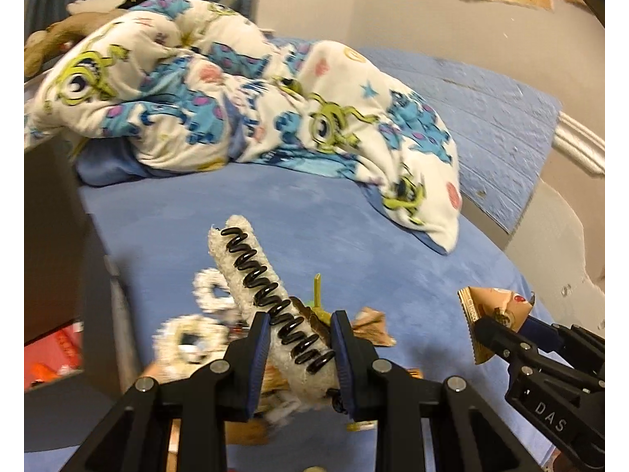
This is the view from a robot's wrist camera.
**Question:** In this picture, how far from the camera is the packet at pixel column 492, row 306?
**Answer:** 151 mm

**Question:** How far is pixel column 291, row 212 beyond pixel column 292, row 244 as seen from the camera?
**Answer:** 69 mm

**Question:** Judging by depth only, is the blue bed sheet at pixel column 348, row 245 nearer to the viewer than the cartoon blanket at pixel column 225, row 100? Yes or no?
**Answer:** yes

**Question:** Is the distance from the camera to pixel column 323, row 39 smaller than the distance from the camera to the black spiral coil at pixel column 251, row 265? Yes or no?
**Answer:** no

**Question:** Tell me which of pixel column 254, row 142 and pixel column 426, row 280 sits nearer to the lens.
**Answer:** pixel column 426, row 280

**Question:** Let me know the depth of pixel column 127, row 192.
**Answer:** 475 mm

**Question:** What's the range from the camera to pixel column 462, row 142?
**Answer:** 631 mm

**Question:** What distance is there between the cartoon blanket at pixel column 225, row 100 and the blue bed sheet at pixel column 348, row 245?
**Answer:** 465 mm

